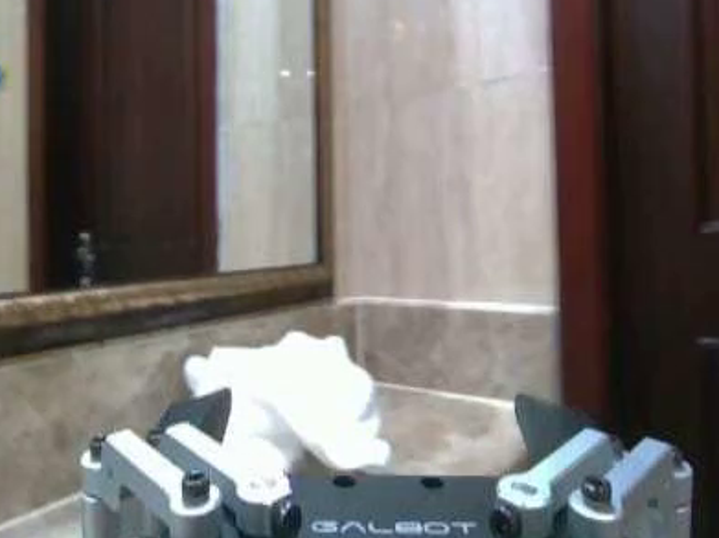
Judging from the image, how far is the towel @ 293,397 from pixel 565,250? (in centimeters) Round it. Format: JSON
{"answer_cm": 48}
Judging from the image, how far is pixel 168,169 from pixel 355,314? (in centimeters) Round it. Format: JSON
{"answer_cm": 64}
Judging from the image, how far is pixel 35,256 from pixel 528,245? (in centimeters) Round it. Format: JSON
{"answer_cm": 133}
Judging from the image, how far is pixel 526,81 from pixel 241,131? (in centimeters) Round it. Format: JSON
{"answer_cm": 61}
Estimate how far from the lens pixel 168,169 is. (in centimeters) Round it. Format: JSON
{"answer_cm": 147}
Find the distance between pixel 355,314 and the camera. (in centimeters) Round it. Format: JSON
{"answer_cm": 113}
